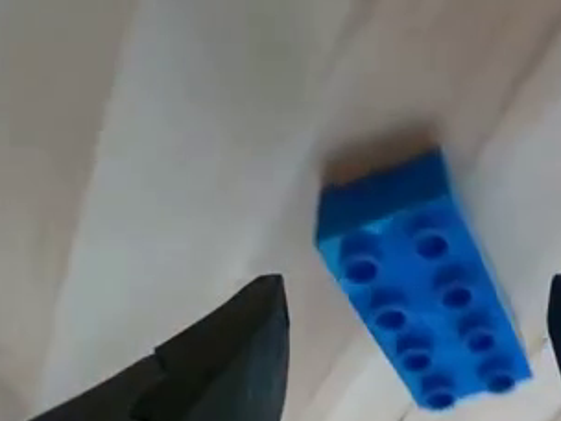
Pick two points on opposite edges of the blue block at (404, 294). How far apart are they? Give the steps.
True span ≈ 3.2 cm
Opposite edges: (356, 314), (484, 261)
Span in the image = sqrt((484 - 356)^2 + (314 - 261)^2) = 139 px
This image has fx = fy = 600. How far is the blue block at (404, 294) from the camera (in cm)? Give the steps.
Distance from the camera = focal length * true span / span in the image = 600 * 3.2 / 139 = 13.8 cm
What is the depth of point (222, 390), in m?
0.071
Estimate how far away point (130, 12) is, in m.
0.119
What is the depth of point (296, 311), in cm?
16.8
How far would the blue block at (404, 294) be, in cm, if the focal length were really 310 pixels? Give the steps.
Distance from the camera = focal length * true span / span in the image = 310 * 3.2 / 139 = 7.1 cm
